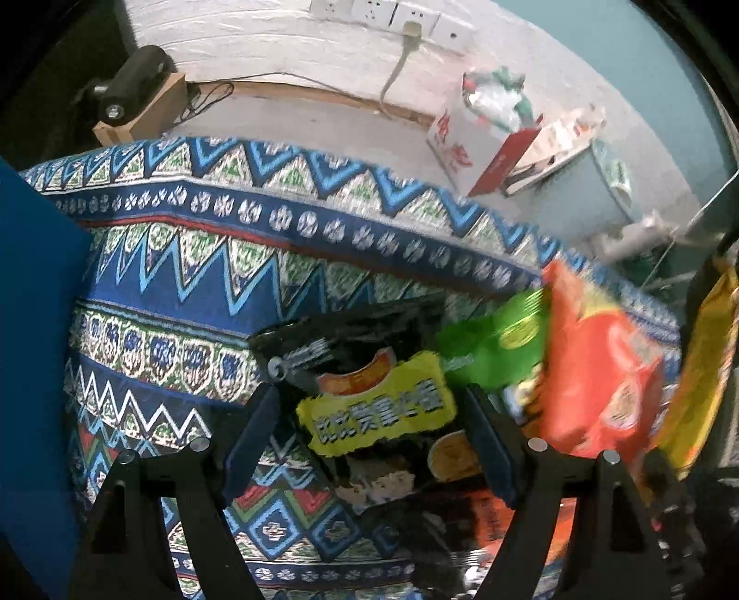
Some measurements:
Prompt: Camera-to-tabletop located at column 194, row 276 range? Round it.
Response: roughly 5 inches

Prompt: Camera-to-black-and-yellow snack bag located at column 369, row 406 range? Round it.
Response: roughly 4 inches

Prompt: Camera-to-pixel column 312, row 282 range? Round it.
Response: roughly 5 inches

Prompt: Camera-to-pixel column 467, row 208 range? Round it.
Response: roughly 6 inches

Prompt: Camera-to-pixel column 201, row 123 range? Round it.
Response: roughly 20 inches

